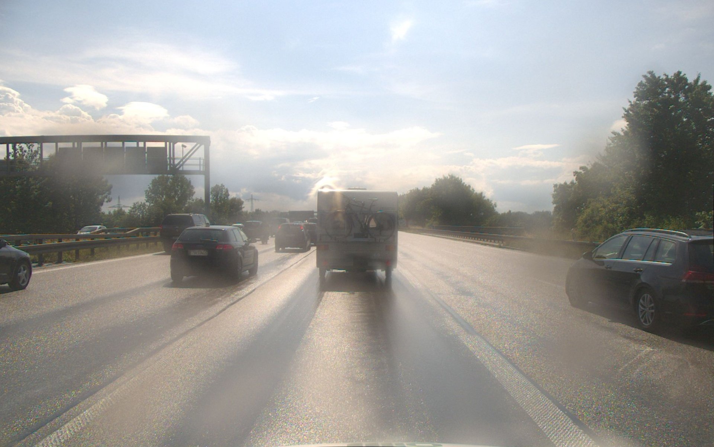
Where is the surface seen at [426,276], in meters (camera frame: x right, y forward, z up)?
(1.85, 17.33, -1.56)

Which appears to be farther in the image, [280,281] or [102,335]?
[280,281]

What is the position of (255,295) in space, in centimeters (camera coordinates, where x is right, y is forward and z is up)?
(-225, 1258, -151)

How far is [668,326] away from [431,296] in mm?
5259

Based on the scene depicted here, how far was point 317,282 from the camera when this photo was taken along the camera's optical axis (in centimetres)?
1568

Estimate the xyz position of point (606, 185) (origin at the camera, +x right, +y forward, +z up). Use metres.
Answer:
(14.92, 36.81, 1.99)

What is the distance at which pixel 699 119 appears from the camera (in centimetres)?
2814

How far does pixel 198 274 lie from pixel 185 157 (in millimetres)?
34900

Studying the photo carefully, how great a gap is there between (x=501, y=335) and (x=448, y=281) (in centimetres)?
785

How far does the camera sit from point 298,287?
15.1m

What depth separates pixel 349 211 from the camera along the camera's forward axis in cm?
1563

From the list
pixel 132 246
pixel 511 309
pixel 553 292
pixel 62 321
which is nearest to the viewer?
pixel 62 321

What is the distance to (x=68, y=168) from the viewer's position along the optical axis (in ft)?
158

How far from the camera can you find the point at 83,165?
48257mm

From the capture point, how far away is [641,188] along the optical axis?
30.5 meters

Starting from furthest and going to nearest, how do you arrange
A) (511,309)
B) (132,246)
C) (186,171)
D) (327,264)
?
(186,171) > (132,246) > (327,264) > (511,309)

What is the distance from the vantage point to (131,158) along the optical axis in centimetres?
4840

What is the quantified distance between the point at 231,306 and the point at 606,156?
1286 inches

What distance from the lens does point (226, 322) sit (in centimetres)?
894

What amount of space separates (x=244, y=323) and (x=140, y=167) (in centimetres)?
4246

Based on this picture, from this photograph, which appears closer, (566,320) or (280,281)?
(566,320)

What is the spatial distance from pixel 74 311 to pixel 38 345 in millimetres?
2985

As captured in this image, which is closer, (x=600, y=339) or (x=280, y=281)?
(x=600, y=339)
